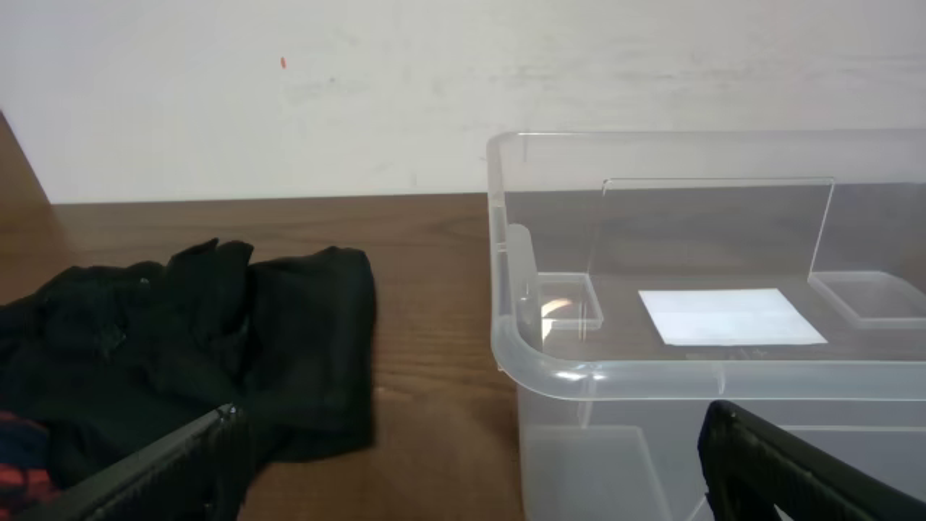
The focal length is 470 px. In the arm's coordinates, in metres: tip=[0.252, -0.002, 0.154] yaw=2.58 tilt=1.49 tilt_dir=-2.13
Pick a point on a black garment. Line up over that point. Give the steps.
Black garment: at (146, 342)
Where the gripper would land: below the image
Gap right in the image ≈ -0.196 m
Gap up in the image ≈ 0.154 m
Image right, in the arm's axes = (cos(yaw), sin(yaw)) = (cos(2.58), sin(2.58)) = (-0.846, 0.533)
Image up, in the arm's axes = (-sin(yaw), cos(yaw)) = (-0.533, -0.846)
Move = gap right · image right + gap up · image up = -0.196 · (-0.846, 0.533) + 0.154 · (-0.533, -0.846) = (0.084, -0.235) m
New position = tip + move = (0.252, -0.002) + (0.084, -0.235) = (0.336, -0.237) m
Length of the move = √(0.084² + (-0.235)²) = 0.250 m
Lined up before moving (within 0.02 m)? 0.250 ≥ 0.02, so no
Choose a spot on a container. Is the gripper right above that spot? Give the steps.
Container: at (709, 255)
Where the gripper would land: below the image
Gap right in the image ≈ 0.217 m
Gap up in the image ≈ 0.298 m
Image right, in the arm's axes = (cos(yaw), sin(yaw)) = (cos(2.58), sin(2.58)) = (-0.846, 0.533)
Image up, in the arm's axes = (-sin(yaw), cos(yaw)) = (-0.533, -0.846)
Move = gap right · image right + gap up · image up = 0.217 · (-0.846, 0.533) + 0.298 · (-0.533, -0.846) = (-0.342, -0.136) m
New position = tip + move = (0.252, -0.002) + (-0.342, -0.136) = (-0.090, -0.138) m
Length of the move = √((-0.342)² + (-0.136)²) = 0.368 m
Lined up (within 0.02 m)? 0.368 ≥ 0.02, so no
